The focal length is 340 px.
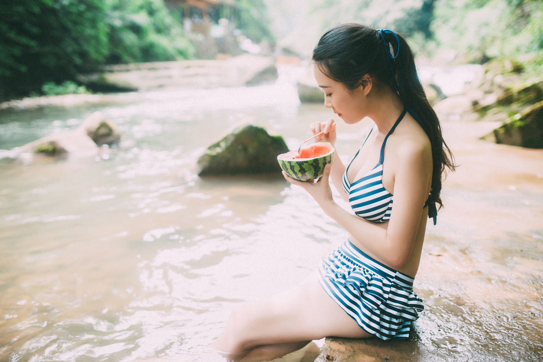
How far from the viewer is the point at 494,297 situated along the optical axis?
219 cm

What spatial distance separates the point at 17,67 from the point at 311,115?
15.0 m

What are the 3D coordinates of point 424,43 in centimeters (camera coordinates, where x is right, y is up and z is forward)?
(1302, 1168, 2919)

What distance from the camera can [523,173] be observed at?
4711mm

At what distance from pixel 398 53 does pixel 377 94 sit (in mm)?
212

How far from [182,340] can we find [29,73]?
830 inches

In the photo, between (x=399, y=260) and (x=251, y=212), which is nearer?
(x=399, y=260)

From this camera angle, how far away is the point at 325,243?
3.37 meters

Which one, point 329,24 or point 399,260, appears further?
point 329,24

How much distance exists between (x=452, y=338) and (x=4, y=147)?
9330 mm

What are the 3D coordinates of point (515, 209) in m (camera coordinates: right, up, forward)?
(2.54, -0.30, 3.57)

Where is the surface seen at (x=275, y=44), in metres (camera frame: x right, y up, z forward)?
(0.51, 17.42, 43.81)

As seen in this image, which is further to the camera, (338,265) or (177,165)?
(177,165)

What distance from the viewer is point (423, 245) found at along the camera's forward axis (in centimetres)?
296

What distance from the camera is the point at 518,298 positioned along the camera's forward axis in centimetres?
216

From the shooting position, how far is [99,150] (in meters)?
7.41

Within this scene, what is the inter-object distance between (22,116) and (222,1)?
29.4 m

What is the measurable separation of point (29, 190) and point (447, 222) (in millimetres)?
5686

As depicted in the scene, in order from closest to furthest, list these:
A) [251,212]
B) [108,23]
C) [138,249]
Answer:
[138,249] → [251,212] → [108,23]

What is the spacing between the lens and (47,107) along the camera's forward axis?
47.8 ft

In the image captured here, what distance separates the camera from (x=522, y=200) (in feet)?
12.5

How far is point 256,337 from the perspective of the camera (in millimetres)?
1818

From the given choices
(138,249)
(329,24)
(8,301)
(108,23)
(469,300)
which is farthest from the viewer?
(329,24)
